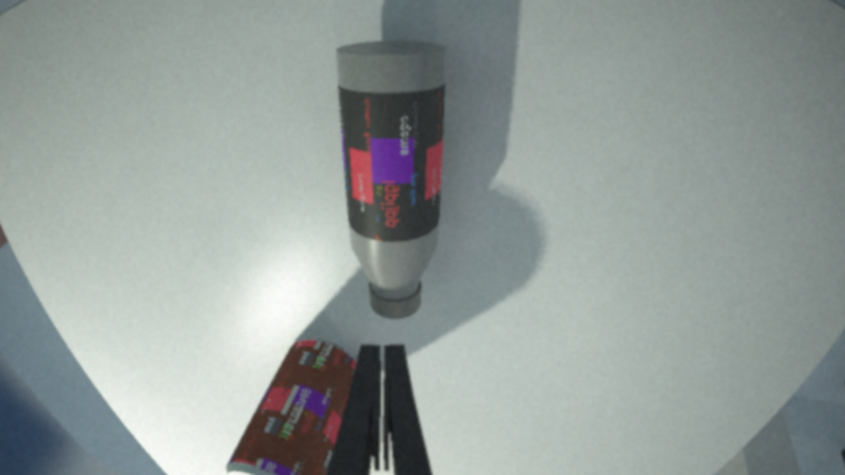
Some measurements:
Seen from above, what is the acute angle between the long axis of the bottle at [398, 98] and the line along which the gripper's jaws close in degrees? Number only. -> 89
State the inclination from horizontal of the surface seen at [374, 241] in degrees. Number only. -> 9
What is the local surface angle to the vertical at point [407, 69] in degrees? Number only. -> 60
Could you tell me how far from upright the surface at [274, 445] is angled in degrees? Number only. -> 0
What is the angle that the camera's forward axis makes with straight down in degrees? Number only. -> 35
